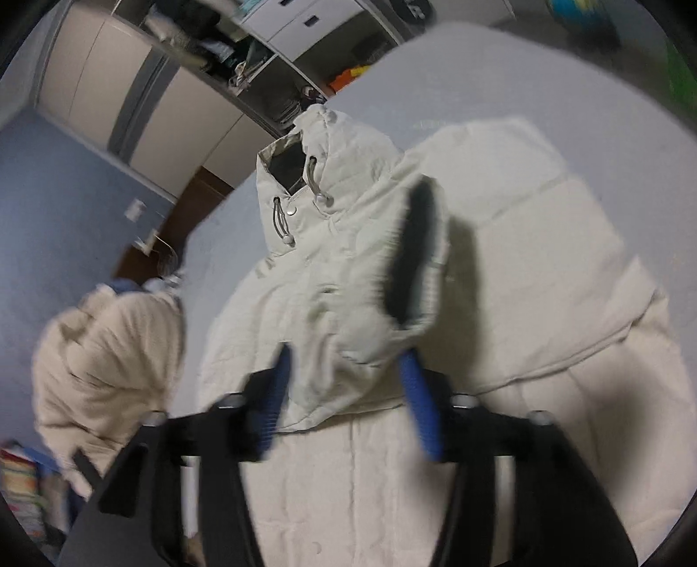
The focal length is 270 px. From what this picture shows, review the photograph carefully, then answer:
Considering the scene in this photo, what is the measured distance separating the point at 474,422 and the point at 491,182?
0.18 meters

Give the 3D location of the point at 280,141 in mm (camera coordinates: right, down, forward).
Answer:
(-123, -255, 433)

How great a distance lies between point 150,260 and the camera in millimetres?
1288

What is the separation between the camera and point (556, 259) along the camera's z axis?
12.8 cm

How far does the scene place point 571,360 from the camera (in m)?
0.11

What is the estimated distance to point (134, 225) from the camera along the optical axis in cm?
133.5

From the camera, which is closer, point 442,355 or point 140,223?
point 442,355

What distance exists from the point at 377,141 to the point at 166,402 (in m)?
0.86

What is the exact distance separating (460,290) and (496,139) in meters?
0.15

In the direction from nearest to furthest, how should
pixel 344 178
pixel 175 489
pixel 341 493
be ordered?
pixel 175 489 → pixel 341 493 → pixel 344 178

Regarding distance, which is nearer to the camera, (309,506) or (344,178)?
(309,506)

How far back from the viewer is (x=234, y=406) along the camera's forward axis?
0.246 feet

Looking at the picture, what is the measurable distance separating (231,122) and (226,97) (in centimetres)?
16.0

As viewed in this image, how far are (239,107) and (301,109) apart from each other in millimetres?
458

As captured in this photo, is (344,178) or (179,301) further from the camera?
(179,301)

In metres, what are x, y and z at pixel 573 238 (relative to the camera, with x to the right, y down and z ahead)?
(0.137, -0.028, 0.122)

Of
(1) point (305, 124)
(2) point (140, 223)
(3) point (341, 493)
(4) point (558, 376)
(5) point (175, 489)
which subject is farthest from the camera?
(2) point (140, 223)

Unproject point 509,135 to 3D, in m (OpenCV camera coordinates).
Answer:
(0.147, -0.136, 0.191)

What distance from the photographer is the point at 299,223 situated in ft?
1.21

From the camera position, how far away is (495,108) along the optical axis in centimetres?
28.0

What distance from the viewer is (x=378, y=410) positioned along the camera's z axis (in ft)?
0.63

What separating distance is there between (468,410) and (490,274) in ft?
0.37

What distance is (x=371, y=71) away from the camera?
65.4 cm
